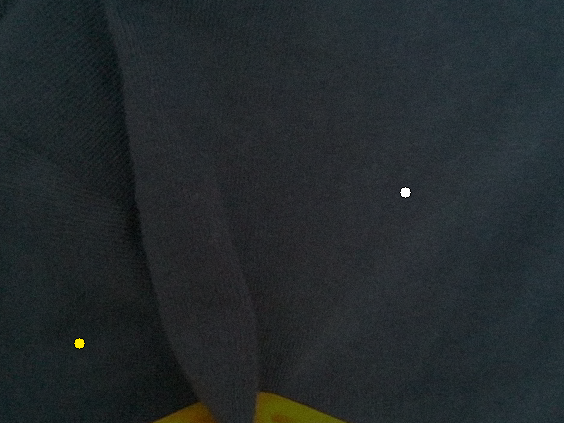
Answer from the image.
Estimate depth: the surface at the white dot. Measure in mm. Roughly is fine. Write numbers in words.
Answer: ninety-eight millimetres
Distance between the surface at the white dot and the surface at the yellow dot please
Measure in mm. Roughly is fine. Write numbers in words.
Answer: seventy-one millimetres
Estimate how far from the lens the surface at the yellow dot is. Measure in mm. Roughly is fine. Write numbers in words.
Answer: eighty-six millimetres
